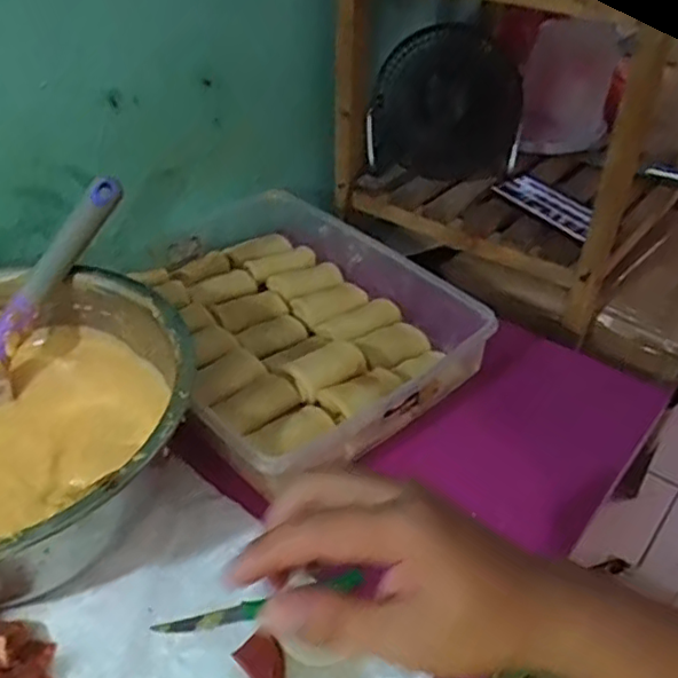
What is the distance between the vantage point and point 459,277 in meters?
0.979

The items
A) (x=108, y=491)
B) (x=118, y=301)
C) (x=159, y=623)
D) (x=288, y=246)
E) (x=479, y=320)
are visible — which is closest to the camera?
(x=108, y=491)

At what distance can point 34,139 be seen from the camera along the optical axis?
2.151 ft

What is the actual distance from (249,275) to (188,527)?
33.6 cm

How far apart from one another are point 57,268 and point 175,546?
0.850ft

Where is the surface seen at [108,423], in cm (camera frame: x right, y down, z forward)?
(-18.8, 6.8, 56.8)

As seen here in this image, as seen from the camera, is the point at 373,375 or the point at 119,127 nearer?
the point at 373,375

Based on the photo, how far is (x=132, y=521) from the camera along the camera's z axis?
0.536 metres

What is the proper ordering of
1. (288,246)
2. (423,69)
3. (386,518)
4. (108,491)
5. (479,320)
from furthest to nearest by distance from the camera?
(423,69), (288,246), (479,320), (108,491), (386,518)

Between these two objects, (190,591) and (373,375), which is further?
(373,375)

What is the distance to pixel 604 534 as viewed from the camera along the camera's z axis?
1.527 meters

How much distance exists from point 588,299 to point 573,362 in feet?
0.477

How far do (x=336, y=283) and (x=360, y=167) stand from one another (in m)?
0.234

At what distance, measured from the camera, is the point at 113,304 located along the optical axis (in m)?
0.615

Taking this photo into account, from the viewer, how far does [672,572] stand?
47.64 inches

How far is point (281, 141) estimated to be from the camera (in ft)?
3.243

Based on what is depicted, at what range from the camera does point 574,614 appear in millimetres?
317

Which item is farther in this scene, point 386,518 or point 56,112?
point 56,112

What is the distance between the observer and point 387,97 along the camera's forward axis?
990mm

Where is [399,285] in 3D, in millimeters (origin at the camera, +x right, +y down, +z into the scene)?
(67, -59, 773)

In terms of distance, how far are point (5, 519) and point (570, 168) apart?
2.787 ft

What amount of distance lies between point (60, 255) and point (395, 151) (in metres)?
0.553

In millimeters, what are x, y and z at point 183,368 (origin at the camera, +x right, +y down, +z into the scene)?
(-116, 22, 524)
